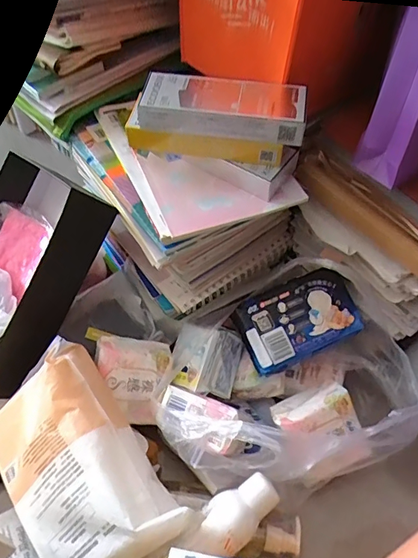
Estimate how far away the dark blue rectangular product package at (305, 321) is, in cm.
60.5
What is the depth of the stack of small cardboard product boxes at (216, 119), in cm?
52.0
